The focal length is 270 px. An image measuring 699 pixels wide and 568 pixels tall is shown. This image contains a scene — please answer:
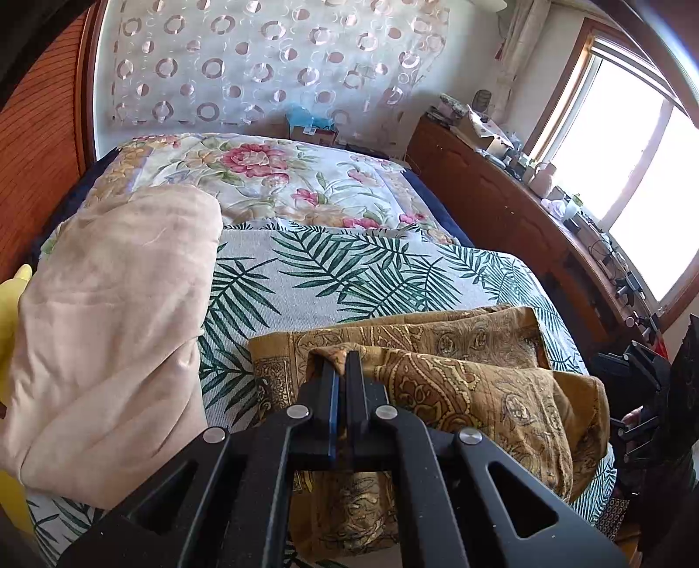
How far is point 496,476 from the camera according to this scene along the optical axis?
2.04 inches

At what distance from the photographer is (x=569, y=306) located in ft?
3.17

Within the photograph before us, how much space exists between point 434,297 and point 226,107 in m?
1.77

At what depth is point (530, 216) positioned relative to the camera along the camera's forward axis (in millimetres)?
1115

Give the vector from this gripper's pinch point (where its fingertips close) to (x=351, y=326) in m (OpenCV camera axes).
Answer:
(0.007, -0.011, 0.063)

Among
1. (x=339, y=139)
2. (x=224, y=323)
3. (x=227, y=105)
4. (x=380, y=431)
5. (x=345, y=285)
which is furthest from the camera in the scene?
(x=339, y=139)

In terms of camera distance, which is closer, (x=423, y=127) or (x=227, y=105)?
(x=227, y=105)

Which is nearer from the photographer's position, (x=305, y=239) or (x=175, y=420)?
(x=175, y=420)

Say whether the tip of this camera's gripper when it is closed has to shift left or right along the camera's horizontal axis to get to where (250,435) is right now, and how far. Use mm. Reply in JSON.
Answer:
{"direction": "left", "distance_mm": 28}

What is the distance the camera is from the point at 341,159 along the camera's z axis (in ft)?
3.56

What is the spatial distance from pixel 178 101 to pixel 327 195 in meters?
1.36

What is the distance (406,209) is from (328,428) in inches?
38.38

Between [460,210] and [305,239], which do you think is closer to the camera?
[305,239]

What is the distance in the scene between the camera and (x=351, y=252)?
266 millimetres

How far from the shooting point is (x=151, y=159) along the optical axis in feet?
2.16

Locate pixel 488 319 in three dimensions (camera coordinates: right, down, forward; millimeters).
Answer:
(134, 24, 222)

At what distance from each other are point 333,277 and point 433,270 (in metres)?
0.12

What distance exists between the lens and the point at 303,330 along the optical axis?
0.638 feet

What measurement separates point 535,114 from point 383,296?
2007 millimetres

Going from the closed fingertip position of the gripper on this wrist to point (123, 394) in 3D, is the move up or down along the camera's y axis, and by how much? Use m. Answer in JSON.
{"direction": "down", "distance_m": 0.020}

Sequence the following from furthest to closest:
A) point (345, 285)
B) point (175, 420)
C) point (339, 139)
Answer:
point (339, 139) > point (345, 285) > point (175, 420)

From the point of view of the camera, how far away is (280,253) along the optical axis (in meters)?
0.24

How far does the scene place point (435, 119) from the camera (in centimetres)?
162.4

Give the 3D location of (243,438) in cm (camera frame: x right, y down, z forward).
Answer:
(-3.0, 4.4, 7.0)

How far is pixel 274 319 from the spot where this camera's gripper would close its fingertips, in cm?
8.1

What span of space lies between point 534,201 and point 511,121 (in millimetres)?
856

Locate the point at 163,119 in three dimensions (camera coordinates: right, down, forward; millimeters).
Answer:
(-1154, -1113, 1178)
